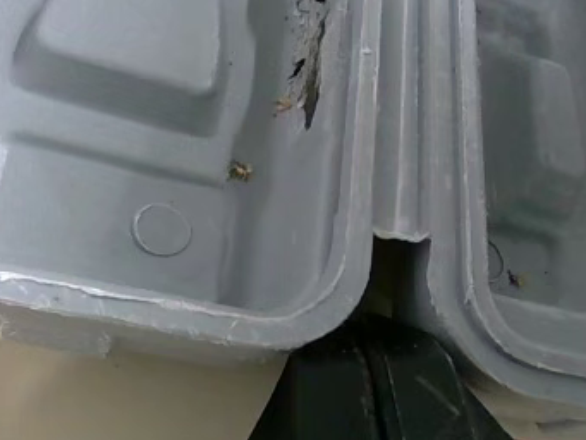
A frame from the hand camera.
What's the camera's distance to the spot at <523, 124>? 116 mm.
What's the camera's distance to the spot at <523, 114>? 117 mm.
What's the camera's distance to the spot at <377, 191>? 87 mm.
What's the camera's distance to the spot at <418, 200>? 86 mm.
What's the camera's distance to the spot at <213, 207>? 103 mm.
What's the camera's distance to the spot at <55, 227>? 95 mm.
